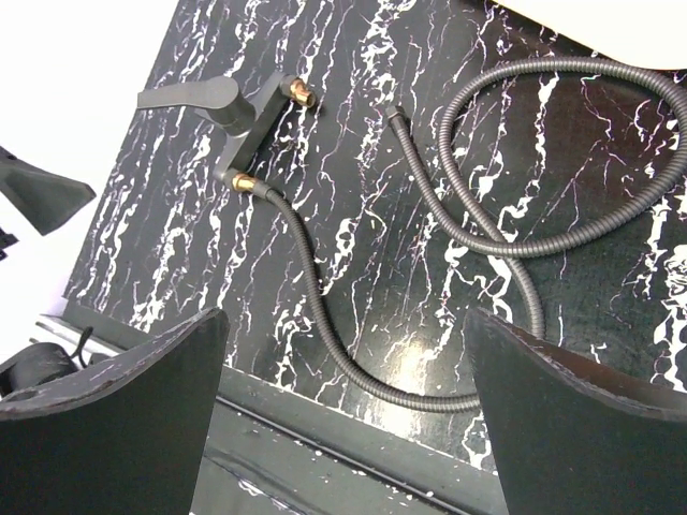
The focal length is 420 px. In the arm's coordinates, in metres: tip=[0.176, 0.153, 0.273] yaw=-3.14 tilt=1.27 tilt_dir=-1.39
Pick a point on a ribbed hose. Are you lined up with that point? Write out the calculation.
Ribbed hose: at (464, 402)
Going straight down, the gripper lands at: (498, 373)
Error right in the image ≈ -0.030 m
Error up in the image ≈ -0.024 m
Image right, in the arm's axes = (cos(yaw), sin(yaw)) = (cos(-3.14), sin(-3.14)) = (-1.000, -0.002)
Image up, in the arm's axes = (-sin(yaw), cos(yaw)) = (0.002, -1.000)
Move = error right * image right + error up * image up = -0.030 * (-1.000, -0.002) + (-0.024) * (0.002, -1.000) = (0.030, 0.024) m
Target = tip + move = (0.176, 0.153) + (0.030, 0.024) = (0.206, 0.177) m
Distance to move = sqrt(0.030^2 + 0.024^2) = 0.038 m
Lined up (within 0.02 m)? 0.038 >= 0.02, so no
